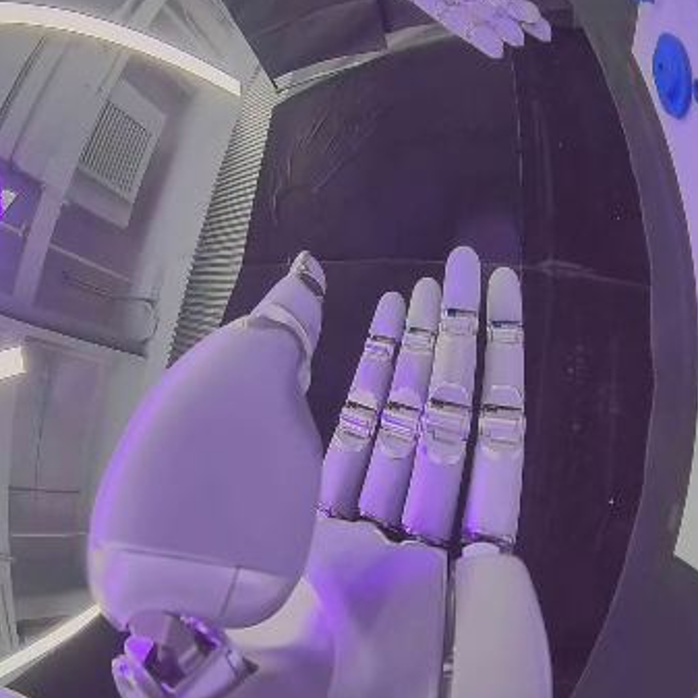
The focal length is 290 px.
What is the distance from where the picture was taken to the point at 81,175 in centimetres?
109.3

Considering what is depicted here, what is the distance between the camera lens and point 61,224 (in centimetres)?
100.7

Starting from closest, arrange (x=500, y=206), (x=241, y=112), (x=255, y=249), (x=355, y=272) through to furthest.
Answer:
1. (x=500, y=206)
2. (x=355, y=272)
3. (x=255, y=249)
4. (x=241, y=112)

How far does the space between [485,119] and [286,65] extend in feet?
2.954

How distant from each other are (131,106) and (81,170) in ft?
1.674

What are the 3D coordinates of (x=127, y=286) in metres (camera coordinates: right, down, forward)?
(-1.509, -0.361, 1.508)

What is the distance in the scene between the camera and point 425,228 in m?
0.745

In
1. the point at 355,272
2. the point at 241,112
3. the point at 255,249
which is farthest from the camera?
the point at 241,112

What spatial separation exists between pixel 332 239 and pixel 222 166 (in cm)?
94.9

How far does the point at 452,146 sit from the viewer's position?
733 millimetres

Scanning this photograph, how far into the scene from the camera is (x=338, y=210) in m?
0.888

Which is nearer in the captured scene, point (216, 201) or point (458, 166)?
point (458, 166)

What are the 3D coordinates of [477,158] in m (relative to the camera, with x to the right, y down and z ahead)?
(0.376, -0.424, 0.694)

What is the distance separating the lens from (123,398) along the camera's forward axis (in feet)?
4.412

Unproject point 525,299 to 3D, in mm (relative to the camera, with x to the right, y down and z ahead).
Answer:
(414, -92, 593)

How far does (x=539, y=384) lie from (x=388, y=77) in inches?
38.21

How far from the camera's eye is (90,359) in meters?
1.273

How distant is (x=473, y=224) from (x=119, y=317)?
2059 mm

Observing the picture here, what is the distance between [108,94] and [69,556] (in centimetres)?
249.7

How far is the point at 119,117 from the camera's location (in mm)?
1192

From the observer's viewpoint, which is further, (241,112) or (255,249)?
(241,112)

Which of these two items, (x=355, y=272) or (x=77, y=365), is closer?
(x=355, y=272)

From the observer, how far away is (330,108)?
993 mm
